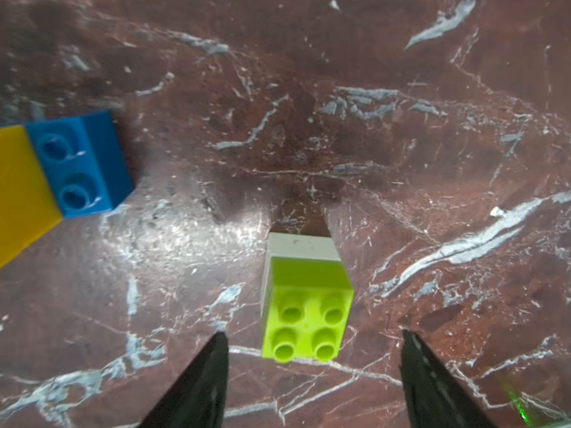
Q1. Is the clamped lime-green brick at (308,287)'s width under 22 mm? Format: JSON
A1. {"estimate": false}

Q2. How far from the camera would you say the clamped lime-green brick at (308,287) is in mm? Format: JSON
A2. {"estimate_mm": 106}

